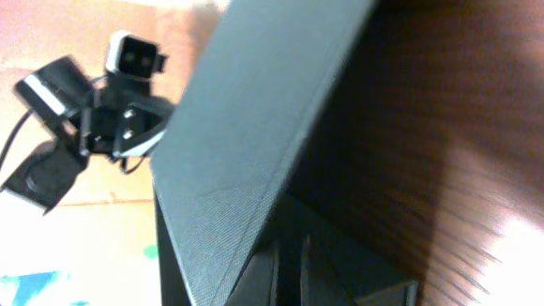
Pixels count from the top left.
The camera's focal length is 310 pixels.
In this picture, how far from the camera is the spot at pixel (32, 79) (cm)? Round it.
33 cm
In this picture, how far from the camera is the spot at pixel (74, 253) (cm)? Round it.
97 cm
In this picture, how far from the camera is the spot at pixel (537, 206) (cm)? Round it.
8 cm
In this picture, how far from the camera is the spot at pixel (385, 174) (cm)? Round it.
13 cm
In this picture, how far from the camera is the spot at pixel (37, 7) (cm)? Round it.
77 cm
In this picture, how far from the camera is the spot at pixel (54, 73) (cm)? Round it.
33 cm
